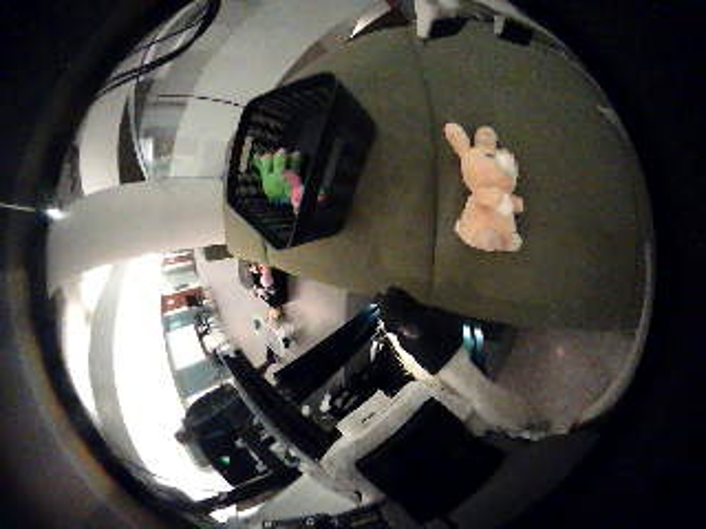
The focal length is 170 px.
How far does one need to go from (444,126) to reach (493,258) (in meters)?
0.234

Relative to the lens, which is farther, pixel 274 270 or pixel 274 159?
pixel 274 270

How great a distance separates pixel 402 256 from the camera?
0.985 ft

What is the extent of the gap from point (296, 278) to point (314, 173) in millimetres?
1174

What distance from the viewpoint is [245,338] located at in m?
2.896

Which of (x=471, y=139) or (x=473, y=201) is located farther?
(x=471, y=139)

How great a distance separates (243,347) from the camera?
10.570 feet

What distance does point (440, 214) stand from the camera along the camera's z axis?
0.250 m

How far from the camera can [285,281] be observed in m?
1.377

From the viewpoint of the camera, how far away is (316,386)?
0.726ft

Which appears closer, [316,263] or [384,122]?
[384,122]

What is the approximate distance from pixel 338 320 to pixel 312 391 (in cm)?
92.9

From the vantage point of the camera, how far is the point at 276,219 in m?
0.372

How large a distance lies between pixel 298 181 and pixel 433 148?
0.947 feet

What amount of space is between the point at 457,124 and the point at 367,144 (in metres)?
0.160

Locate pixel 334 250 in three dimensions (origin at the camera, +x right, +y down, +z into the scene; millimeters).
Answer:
(-40, -26, 389)

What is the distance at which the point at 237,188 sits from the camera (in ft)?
1.372

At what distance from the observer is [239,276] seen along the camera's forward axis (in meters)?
1.653

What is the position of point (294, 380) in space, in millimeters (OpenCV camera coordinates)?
(-84, 177, 206)

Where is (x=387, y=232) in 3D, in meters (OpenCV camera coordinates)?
(0.067, -0.054, 0.307)

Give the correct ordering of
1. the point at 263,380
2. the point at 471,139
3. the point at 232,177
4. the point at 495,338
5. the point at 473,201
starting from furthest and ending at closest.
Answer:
1. the point at 232,177
2. the point at 495,338
3. the point at 263,380
4. the point at 471,139
5. the point at 473,201

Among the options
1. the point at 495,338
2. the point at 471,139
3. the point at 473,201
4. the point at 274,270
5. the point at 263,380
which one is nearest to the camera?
the point at 473,201

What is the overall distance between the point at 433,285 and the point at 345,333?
19.3 cm
